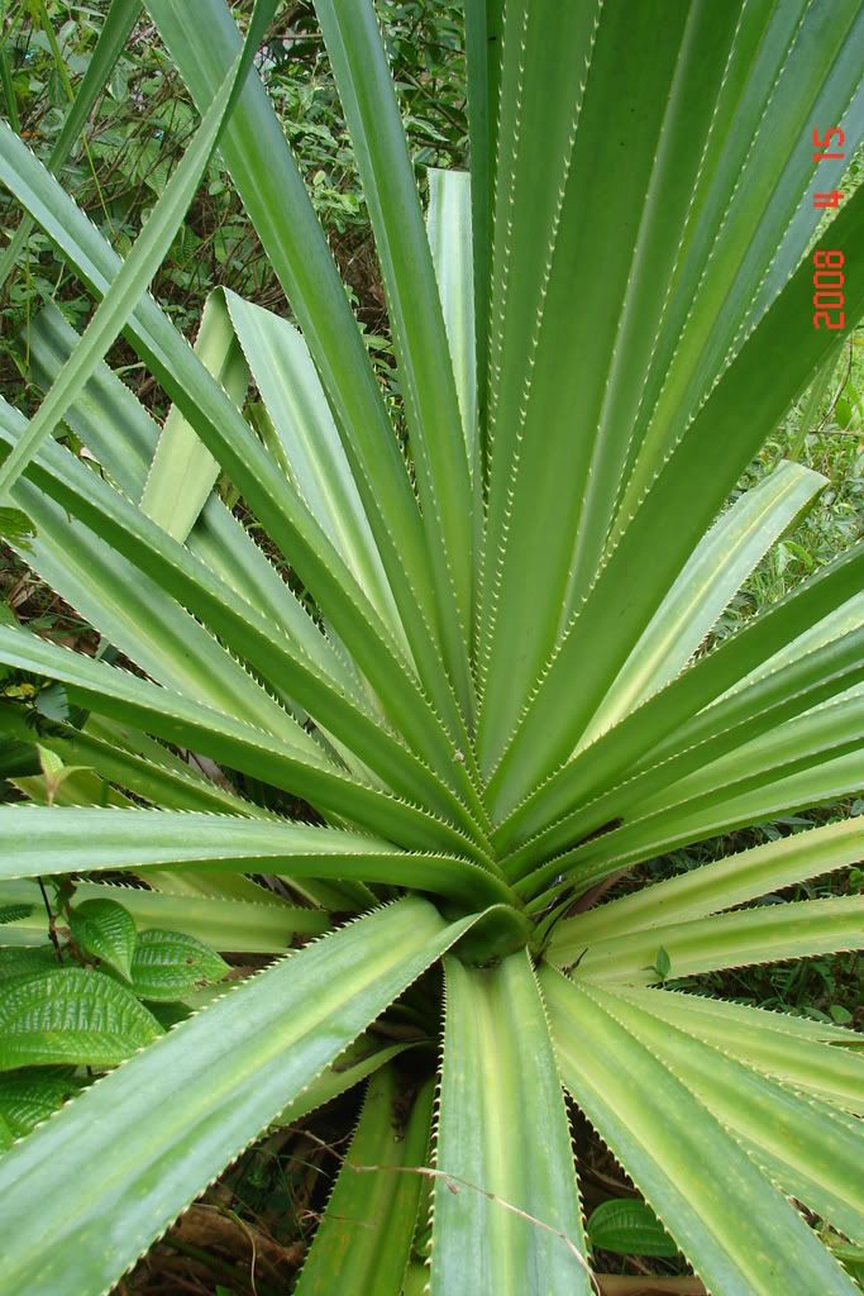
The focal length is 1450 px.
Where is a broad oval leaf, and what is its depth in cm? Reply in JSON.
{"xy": [172, 966], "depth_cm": 90.5}
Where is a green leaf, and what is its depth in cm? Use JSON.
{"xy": [311, 443], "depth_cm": 150.6}
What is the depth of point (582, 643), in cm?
103.4
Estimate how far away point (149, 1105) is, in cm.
75.9
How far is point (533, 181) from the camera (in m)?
0.995
